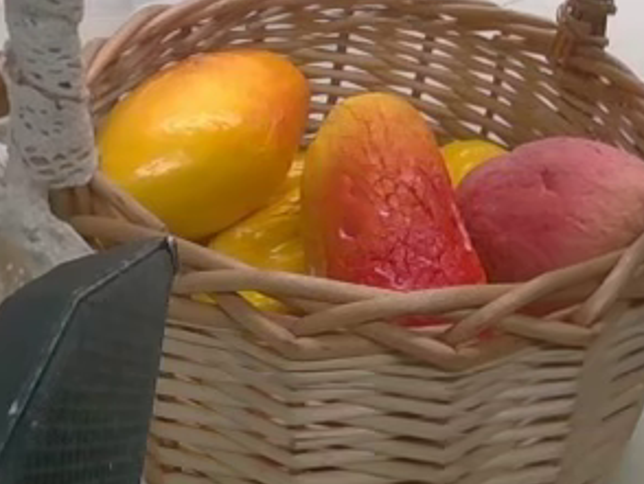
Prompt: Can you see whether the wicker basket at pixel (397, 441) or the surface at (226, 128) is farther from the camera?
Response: The surface at (226, 128)

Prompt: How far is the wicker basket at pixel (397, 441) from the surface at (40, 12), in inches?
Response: About 4.4 inches

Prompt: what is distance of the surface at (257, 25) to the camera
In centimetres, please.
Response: About 31.5 centimetres

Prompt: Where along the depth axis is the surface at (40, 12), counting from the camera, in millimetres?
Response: About 157 millimetres

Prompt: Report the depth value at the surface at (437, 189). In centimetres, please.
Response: About 24.7 centimetres

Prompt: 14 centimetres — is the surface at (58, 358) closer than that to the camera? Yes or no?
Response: Yes

